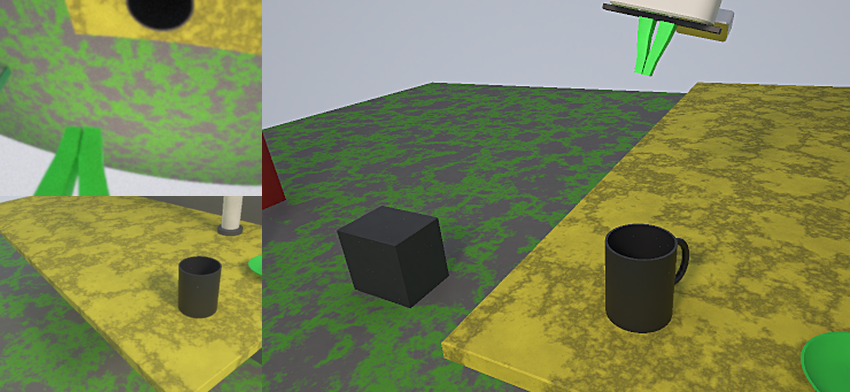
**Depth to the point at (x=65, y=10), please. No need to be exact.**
I'd estimate 1.2 metres.

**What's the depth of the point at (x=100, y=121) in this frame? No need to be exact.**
2.5 metres, roughly.

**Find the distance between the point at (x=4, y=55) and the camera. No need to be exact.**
It's roughly 1.8 metres from the lens.

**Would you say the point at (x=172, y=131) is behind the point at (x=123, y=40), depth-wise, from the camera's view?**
yes

